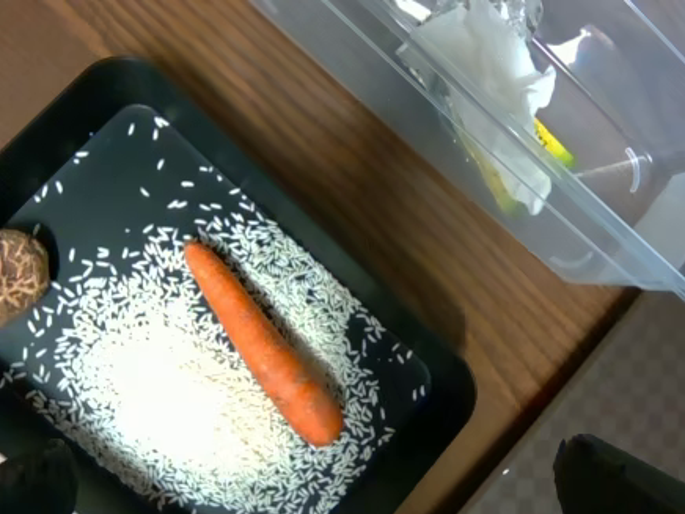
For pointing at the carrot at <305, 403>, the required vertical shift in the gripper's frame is down.
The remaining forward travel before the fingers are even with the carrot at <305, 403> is 0.150 metres.
